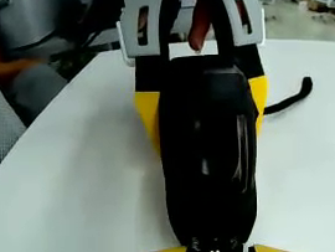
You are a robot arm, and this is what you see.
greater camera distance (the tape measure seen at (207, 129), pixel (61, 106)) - Pixel (61, 106)
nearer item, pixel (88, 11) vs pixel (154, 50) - Pixel (154, 50)
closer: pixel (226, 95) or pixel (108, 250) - Pixel (226, 95)
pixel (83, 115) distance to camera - 27.7 centimetres
